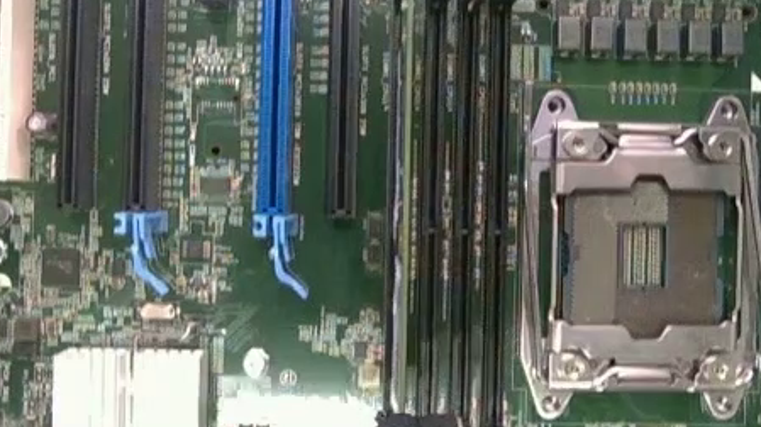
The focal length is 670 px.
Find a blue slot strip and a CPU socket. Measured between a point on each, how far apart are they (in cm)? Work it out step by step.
Blue slot strip: at (275, 221), depth ≈ 20.0 cm
CPU socket: at (648, 297), depth ≈ 21.2 cm
Offset across the image ≈ 11.9 cm
Depth offset = 21.2 − 20.0 = 1.2 cm
Distance = √(offset across the image² + depth offset²) = √(11.9² + 1.2²) = 12.0 cm
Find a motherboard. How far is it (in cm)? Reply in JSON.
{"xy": [426, 102], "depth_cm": 21.2}
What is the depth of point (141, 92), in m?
0.21
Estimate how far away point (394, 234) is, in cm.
21.1
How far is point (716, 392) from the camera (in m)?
0.21
